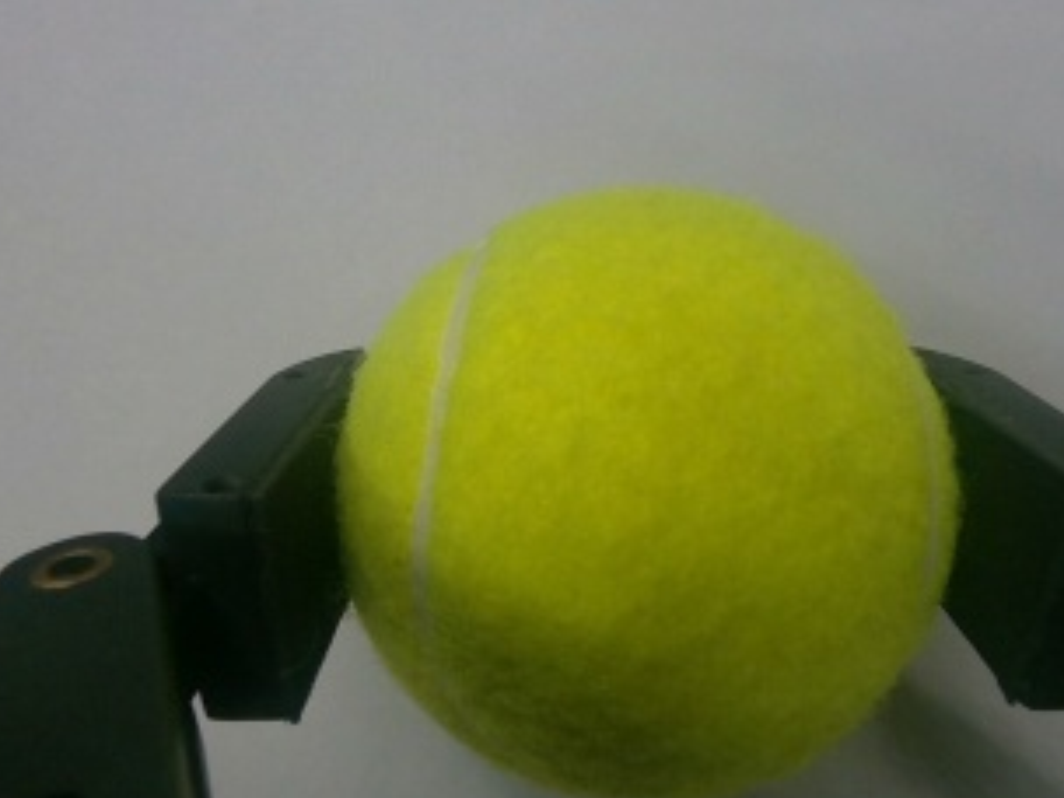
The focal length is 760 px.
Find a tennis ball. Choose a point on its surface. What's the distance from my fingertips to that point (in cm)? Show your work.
Where the fingertips would meet: pixel (632, 460), depth ≈ 11.2 cm
Tennis ball: pixel (649, 481), depth ≈ 6.5 cm
Ahead = object depth − fingertip depth = 6.5 − 11.2 = -4.7 cm
Right of the fingertips ≈ -0.2 cm
Down from the fingertips ≈ -0.1 cm
Straight-line distance = √(ahead² + right² + down²) = √((-4.7)² + (-0.2)² + (-0.1)²) = 4.7 cm
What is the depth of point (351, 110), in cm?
17.7
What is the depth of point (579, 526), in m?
0.065
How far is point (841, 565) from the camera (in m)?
0.069
